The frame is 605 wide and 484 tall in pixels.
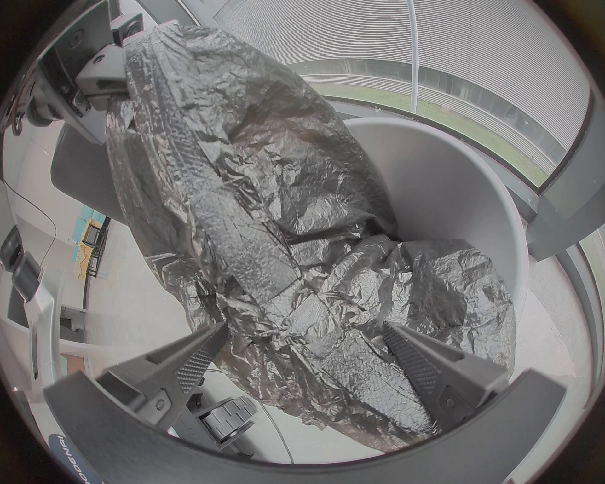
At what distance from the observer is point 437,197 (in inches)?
5.20

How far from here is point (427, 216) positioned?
6.24 inches

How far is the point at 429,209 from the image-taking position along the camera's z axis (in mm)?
151
